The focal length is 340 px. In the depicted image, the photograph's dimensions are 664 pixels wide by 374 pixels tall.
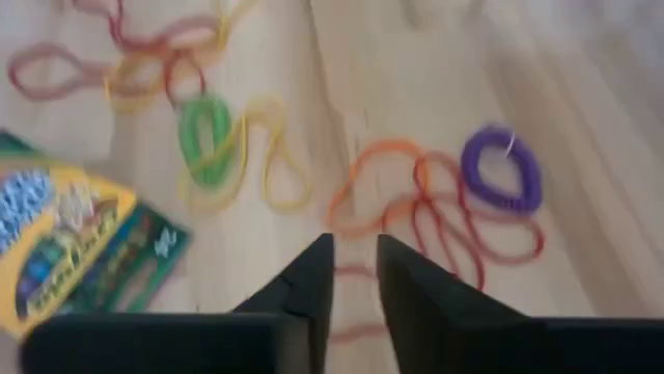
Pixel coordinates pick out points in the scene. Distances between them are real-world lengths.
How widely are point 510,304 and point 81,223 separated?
21.5cm

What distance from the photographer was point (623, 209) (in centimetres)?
19.4

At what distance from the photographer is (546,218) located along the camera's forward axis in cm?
19.1

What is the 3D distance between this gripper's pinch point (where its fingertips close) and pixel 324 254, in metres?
0.02

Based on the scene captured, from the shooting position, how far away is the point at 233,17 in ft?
0.83

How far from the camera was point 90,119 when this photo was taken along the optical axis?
0.21 m

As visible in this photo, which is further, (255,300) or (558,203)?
(558,203)

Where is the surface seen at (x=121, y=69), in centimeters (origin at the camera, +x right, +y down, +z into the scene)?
(-14.2, -8.2, 22.8)

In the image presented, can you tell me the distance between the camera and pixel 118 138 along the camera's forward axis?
206mm

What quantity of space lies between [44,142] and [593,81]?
366 mm

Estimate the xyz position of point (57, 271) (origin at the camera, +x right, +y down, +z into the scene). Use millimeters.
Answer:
(-121, 37, 148)

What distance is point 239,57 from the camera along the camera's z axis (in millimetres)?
235

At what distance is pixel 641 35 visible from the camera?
0.26 metres

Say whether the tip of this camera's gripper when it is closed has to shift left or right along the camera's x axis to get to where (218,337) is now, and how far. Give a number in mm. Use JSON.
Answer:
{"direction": "left", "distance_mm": 22}

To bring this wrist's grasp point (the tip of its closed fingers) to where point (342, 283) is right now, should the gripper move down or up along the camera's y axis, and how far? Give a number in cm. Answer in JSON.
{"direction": "down", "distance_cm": 3.0}

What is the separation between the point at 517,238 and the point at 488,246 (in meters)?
0.02

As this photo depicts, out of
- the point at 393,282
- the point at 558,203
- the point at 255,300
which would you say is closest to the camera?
the point at 255,300

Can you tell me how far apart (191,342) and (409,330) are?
5.5 centimetres

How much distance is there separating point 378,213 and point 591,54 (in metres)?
0.21

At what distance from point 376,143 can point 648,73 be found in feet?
0.69

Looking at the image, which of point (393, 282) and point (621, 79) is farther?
point (621, 79)

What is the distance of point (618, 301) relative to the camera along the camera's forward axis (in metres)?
0.17

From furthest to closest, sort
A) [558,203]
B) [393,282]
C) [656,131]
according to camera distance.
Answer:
[656,131] → [558,203] → [393,282]

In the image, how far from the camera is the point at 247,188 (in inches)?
7.64

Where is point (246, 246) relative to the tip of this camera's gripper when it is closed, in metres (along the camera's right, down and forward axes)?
(-0.055, 0.012, 0.071)

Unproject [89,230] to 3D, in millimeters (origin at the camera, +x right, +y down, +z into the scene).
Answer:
(-112, 19, 156)

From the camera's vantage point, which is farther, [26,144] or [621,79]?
[621,79]
